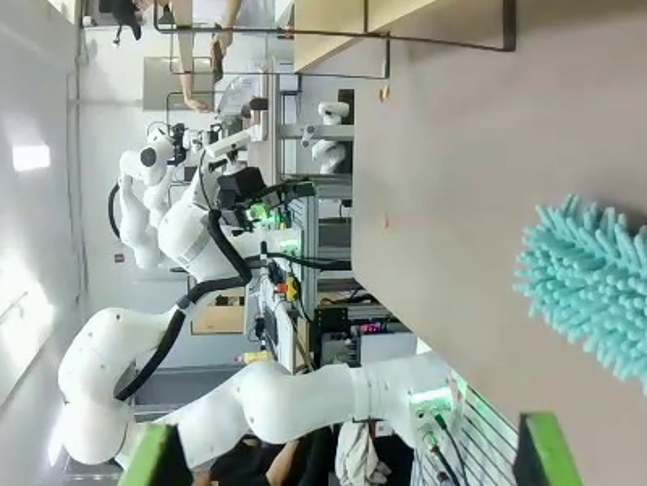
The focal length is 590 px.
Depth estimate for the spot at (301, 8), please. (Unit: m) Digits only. 0.856
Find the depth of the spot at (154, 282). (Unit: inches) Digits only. 252.9
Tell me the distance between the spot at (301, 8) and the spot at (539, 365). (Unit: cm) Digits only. 62.5
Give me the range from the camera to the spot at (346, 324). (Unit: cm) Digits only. 261.7
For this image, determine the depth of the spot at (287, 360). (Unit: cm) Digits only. 263.4
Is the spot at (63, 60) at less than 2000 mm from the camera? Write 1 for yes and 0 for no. 0
